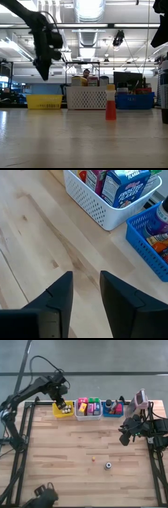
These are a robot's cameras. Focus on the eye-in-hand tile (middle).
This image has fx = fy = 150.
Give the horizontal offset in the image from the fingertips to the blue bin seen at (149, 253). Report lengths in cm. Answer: 13.3 cm right
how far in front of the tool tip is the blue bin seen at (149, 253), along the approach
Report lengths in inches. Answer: Approximately 7.1 in
